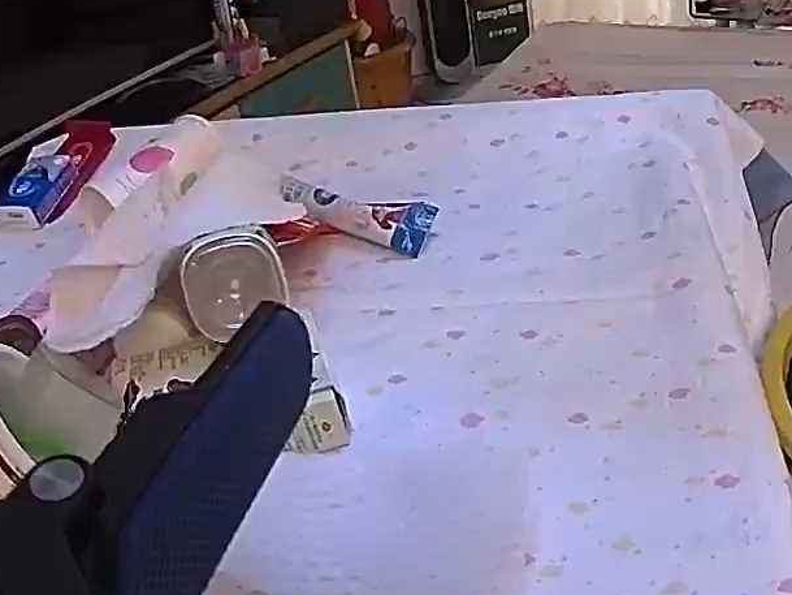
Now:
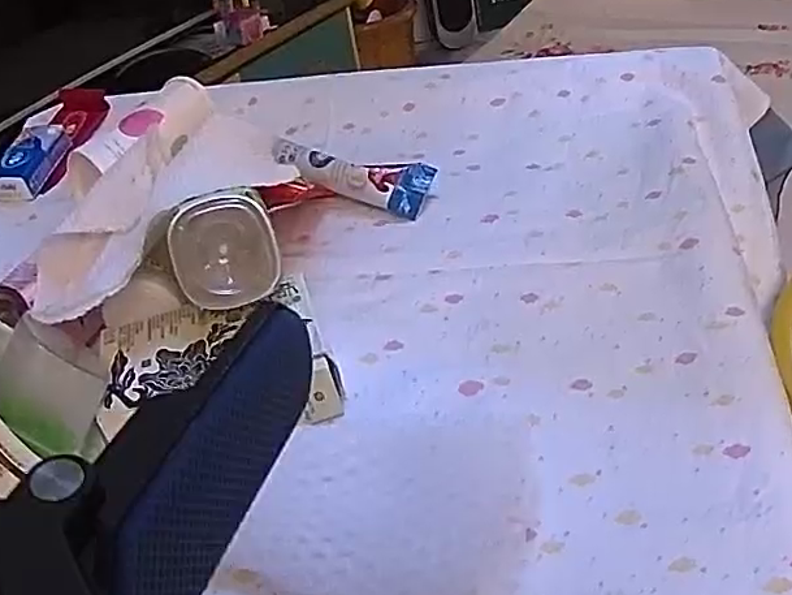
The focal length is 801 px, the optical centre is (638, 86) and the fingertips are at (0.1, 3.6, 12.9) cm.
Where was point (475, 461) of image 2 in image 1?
[476, 490]
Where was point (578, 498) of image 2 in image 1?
[575, 525]
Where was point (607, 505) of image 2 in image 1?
[603, 532]
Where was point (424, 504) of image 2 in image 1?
[427, 530]
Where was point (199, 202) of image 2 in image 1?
[211, 238]
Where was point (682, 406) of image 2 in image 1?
[675, 439]
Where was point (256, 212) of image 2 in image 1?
[266, 249]
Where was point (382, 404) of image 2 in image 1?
[387, 435]
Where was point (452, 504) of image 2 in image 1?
[454, 531]
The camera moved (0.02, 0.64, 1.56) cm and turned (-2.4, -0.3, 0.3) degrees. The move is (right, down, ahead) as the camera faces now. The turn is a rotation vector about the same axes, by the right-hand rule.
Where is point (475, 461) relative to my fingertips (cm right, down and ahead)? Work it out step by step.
Match in image 1: (476, 490)
Lens distortion: too large to triangulate
Estimated depth ≈ 29.5 cm
Right of the camera ≈ -6.6 cm
Down from the camera ≈ 15.2 cm
Offset = (right, down, depth) - fingertips = (-6.6, 15.2, 29.5) - (0.1, 3.6, 12.9) = (-6.7, 11.6, 16.6) cm
Between the fingers? no
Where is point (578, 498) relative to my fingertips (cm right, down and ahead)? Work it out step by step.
Match in image 1: (575, 525)
Lens distortion: too large to triangulate
Estimated depth ≈ 27.7 cm
Right of the camera ≈ -2.3 cm
Down from the camera ≈ 15.7 cm
Offset = (right, down, depth) - fingertips = (-2.3, 15.7, 27.7) - (0.1, 3.6, 12.9) = (-2.4, 12.1, 14.8) cm
Between the fingers? no
